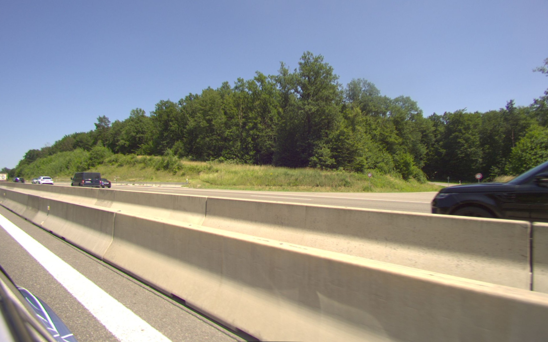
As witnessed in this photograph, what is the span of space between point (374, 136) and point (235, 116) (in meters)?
38.2

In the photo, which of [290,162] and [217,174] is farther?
[290,162]

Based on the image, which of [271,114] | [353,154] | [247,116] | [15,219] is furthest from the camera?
[247,116]

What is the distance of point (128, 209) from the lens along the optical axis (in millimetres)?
9811

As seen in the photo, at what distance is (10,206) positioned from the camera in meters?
12.4

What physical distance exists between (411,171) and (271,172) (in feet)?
102

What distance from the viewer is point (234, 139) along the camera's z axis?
69217mm

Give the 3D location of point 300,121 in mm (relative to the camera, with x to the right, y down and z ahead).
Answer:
(5914, -9287, 55710)

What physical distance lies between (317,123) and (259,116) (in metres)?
15.0

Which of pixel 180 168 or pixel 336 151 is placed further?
pixel 180 168

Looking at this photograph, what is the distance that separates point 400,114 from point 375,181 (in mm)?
30188

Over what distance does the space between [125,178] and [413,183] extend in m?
68.9

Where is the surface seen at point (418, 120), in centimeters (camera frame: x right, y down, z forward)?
(3646, -1175, 6970)

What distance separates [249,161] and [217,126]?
53.9 feet

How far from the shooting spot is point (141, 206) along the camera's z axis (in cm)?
936

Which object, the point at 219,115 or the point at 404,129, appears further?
the point at 219,115

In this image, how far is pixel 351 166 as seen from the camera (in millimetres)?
46212

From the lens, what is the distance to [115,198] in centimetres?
1087

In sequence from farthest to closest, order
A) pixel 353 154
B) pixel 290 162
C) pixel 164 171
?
pixel 164 171, pixel 290 162, pixel 353 154

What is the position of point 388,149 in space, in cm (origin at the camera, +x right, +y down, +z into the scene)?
(2473, -415, 5953)

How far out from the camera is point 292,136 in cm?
5425

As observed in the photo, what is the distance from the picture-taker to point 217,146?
235 feet

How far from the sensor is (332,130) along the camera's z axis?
186 ft
